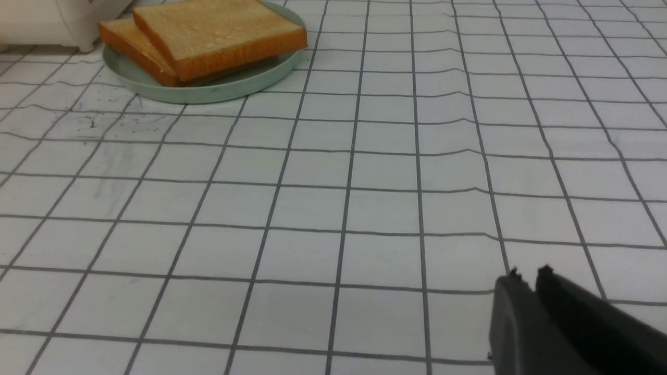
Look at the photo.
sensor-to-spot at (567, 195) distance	309 mm
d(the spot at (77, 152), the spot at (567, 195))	347 mm
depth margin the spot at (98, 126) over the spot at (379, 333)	136 mm
